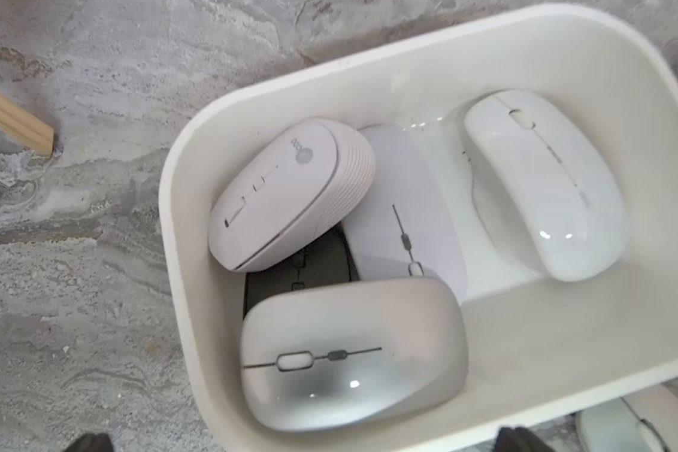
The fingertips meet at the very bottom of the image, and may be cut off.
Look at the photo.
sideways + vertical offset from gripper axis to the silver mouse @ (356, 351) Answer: right by 0.022 m and down by 0.036 m
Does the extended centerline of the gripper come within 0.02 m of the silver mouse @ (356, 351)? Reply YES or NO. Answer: NO
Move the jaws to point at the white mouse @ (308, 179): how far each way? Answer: right by 0.002 m and up by 0.016 m
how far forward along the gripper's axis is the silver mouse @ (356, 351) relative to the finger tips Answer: 0.065 m
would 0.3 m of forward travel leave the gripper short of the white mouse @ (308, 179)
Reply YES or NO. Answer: NO
